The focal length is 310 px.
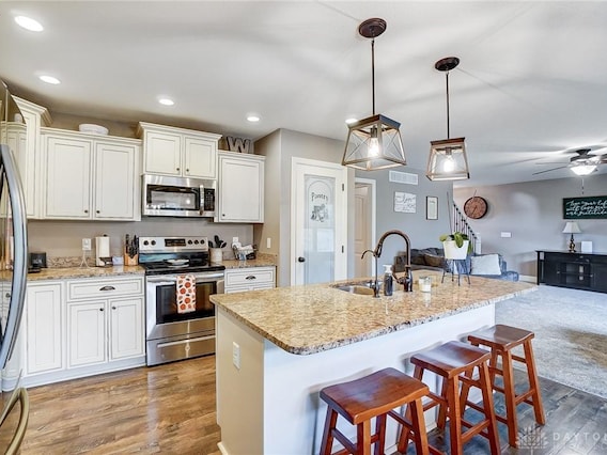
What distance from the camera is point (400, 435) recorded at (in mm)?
1928

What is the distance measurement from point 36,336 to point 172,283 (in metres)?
1.11

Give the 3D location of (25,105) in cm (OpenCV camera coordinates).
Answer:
(-236, -104, 257)

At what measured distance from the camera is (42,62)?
219cm

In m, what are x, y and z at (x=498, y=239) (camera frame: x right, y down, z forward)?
(5.22, 0.33, 8.59)

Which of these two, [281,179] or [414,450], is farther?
[281,179]

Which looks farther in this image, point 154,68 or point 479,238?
point 479,238

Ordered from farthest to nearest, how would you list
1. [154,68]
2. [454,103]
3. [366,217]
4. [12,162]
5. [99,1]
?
1. [366,217]
2. [454,103]
3. [154,68]
4. [99,1]
5. [12,162]

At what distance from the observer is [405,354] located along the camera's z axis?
1929 millimetres

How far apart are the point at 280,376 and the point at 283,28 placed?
193cm

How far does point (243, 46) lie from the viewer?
2.04 meters

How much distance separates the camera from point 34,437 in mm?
1941

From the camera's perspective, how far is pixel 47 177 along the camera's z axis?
2.82 meters

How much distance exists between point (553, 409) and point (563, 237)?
670cm

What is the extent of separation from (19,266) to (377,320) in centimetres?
146

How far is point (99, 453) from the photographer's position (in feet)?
6.02

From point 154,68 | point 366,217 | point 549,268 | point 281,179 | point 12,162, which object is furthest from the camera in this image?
point 549,268

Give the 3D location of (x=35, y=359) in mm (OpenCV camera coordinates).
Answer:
(-2212, 1089, 2504)

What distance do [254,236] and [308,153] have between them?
51.6 inches

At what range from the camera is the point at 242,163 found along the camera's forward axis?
384 centimetres

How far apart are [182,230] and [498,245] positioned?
8.29 m

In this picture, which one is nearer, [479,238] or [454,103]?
[454,103]

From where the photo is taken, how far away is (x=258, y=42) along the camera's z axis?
1999 millimetres
